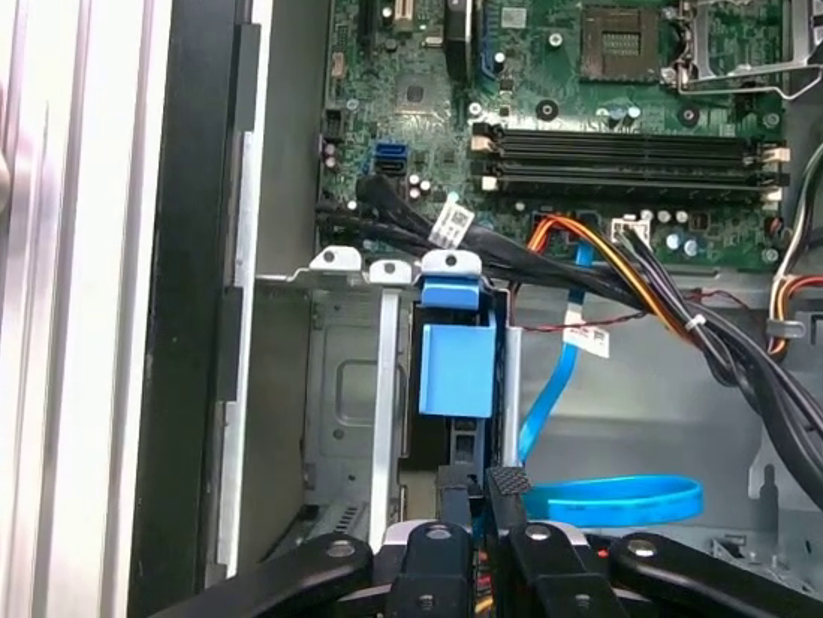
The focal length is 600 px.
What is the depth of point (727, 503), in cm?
31.7
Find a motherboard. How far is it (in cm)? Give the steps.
Location: (518, 72)
Edge pixels: (326, 85), (777, 85)
Apparent size = 777 - 326 = 451 px
Physical size ≈ 23.5 cm
Depth = focal length * physical size / apparent size = 600 * 23.5 / 451 = 31.3 cm
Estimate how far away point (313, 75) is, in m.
0.297
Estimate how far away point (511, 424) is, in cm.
18.2
